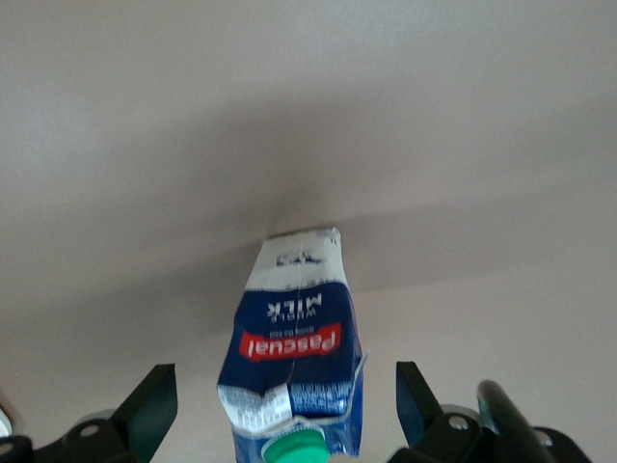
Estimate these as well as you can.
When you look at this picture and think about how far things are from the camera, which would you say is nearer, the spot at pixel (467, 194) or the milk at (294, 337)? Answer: the milk at (294, 337)
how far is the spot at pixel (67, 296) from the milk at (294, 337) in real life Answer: 0.314 m
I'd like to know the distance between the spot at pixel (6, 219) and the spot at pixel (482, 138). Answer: 0.448 m
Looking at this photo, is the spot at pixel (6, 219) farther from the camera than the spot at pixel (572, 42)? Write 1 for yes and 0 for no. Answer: 1
